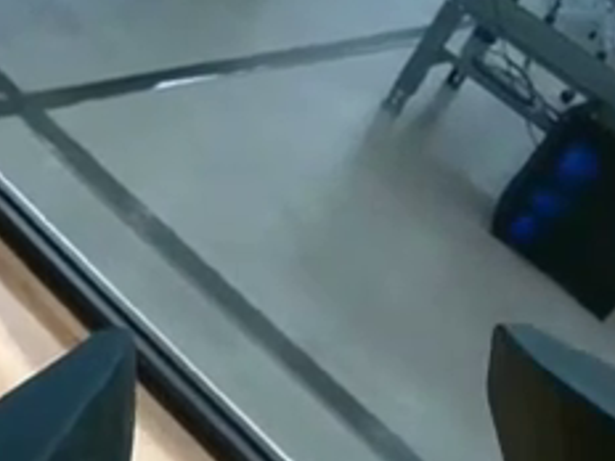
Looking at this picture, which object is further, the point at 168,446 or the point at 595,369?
the point at 168,446

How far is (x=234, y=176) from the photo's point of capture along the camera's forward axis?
2.394 metres

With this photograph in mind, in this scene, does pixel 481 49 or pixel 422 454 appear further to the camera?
pixel 481 49

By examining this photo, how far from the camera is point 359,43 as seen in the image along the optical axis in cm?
358.6

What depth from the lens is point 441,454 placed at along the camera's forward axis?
192.5 centimetres

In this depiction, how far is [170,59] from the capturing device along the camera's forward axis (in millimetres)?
2763

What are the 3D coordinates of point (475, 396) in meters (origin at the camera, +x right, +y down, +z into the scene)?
(0.409, 0.406, 2.153)

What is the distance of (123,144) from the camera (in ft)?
7.429

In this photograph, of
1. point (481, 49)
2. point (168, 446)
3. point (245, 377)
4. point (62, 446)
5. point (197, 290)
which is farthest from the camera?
point (481, 49)

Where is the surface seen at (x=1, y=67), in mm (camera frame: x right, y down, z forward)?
(-827, -440, 2277)

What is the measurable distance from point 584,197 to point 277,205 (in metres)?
0.946

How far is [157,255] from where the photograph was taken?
1989mm

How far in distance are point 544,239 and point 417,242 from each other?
448mm

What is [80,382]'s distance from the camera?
8.6cm

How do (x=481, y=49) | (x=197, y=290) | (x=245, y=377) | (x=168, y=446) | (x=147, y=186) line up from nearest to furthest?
(x=168, y=446), (x=245, y=377), (x=197, y=290), (x=147, y=186), (x=481, y=49)

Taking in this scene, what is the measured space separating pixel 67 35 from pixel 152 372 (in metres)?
2.284

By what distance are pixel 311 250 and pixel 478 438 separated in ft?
2.082

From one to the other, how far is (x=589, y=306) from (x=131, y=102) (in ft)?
5.022

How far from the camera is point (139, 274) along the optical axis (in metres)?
1.912

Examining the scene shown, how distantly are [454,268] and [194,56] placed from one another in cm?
109.4

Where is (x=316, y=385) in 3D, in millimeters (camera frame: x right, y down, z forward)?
(17, 340, 1909)

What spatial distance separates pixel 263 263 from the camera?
7.088 feet

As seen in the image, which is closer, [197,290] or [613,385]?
[613,385]
